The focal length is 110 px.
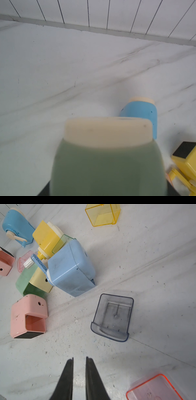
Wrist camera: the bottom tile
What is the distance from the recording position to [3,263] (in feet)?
1.094

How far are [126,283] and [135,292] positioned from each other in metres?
0.023

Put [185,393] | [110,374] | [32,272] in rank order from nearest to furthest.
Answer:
[185,393] < [110,374] < [32,272]

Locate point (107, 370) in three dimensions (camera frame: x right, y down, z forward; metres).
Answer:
(0.013, 0.101, 0.179)

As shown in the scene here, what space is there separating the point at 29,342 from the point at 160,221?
35.4 centimetres

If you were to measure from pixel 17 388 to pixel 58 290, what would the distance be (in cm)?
23.4

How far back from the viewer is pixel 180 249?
19.0 cm

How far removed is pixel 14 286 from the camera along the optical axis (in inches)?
12.87

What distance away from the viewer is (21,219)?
309 mm

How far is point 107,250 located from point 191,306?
0.532ft

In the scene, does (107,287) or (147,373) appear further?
(107,287)

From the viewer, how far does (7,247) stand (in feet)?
1.374

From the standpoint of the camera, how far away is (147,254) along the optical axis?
0.205 m

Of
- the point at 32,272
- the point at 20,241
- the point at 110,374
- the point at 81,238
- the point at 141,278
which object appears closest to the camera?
the point at 110,374

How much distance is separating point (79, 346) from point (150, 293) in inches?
5.84

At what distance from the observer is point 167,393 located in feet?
0.499

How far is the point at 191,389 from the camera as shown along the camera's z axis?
147 millimetres

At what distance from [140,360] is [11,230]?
0.446 metres

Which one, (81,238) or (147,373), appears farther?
(81,238)

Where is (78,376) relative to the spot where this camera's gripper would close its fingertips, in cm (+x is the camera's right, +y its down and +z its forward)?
(-1.9, 7.2, 9.6)

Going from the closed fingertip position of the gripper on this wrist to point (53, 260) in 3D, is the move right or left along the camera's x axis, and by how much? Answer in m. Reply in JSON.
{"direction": "left", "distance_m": 0.059}

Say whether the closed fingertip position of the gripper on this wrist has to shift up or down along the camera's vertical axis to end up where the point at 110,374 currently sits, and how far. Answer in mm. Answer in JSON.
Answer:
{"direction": "down", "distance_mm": 54}

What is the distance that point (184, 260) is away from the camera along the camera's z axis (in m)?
0.184

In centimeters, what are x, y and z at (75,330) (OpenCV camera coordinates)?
(-4.5, 5.3, 21.4)

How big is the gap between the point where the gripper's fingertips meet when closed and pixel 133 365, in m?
0.106

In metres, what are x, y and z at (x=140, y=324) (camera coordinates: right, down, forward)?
(0.063, 0.032, 0.181)

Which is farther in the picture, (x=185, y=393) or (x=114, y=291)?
(x=114, y=291)
